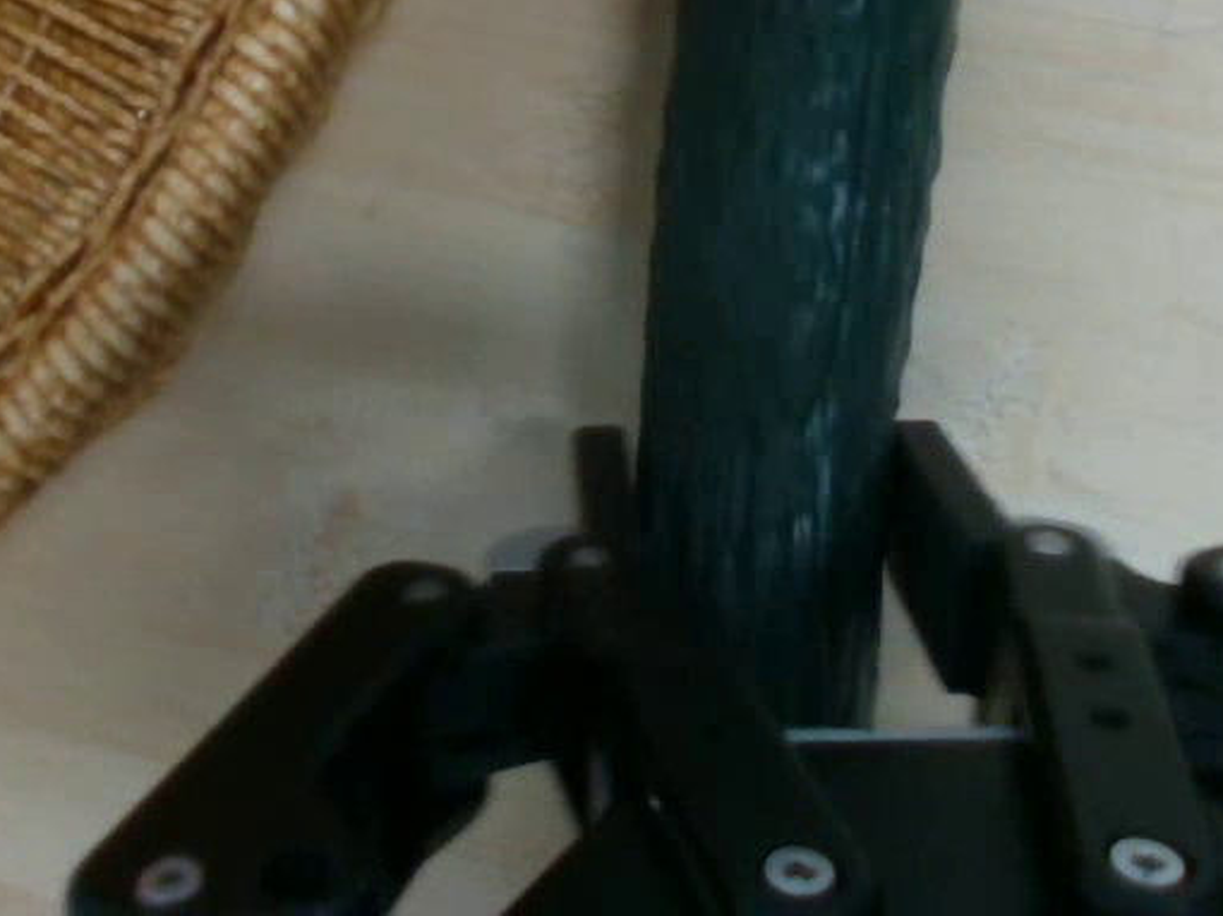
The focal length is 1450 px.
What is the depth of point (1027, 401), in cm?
20.9
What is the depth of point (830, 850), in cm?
9.5
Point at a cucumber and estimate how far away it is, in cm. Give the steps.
Location: (816, 41)
Opposite edges: (658, 220), (923, 249)
Apparent size = √((923 - 658)² + (249 - 220)²) = 267 px
Physical size ≈ 3.2 cm
Distance from the camera = focal length · physical size / apparent size = 1450 · 3.2 / 267 = 17.4 cm
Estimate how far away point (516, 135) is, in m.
0.23
